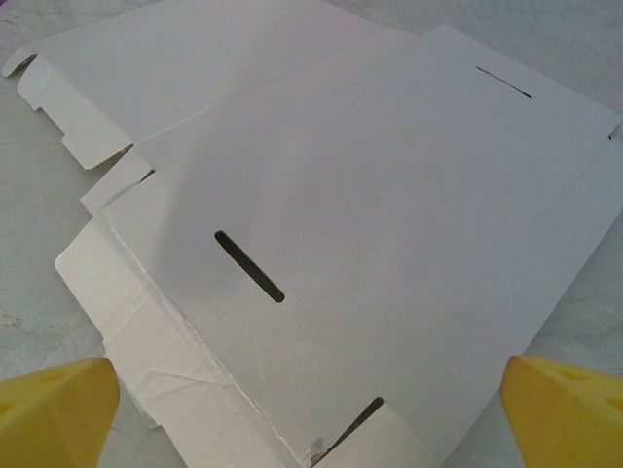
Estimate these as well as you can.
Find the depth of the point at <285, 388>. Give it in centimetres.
~12.3 centimetres
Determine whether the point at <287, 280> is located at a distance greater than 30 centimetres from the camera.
no
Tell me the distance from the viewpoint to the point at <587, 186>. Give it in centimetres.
~18.5 centimetres
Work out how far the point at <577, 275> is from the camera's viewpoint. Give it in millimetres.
~174 millimetres
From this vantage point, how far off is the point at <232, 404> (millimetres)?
~123 millimetres
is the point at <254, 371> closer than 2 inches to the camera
no
